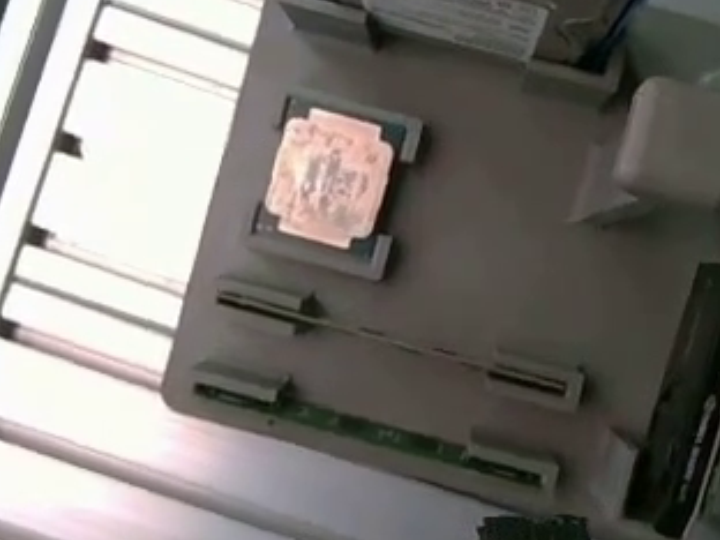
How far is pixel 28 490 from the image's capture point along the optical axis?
390mm

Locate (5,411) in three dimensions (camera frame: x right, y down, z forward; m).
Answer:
(-0.143, 0.058, 0.390)

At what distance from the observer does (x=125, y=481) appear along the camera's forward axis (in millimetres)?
386

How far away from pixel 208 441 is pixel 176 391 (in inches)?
0.97

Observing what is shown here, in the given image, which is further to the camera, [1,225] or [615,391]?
[1,225]

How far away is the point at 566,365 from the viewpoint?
355 mm

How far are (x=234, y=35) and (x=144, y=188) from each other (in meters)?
0.072

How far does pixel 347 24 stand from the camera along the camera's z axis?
0.337m

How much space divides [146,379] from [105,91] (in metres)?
0.118

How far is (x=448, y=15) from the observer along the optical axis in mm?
300

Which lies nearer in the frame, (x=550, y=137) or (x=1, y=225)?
(x=550, y=137)

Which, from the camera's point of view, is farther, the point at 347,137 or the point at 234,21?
the point at 234,21

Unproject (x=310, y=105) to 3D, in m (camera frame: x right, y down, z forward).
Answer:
(-0.018, -0.064, 0.356)

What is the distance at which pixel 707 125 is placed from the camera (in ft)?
0.712

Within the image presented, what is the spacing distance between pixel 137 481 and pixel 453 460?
132 millimetres

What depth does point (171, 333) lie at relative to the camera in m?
0.382

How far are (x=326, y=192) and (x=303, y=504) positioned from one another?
0.128 m

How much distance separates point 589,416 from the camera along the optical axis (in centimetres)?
35.3

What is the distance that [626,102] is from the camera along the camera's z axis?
35.2 centimetres

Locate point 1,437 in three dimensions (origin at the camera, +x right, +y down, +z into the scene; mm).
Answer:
(-146, 69, 394)

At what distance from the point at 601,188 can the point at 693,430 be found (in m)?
0.092
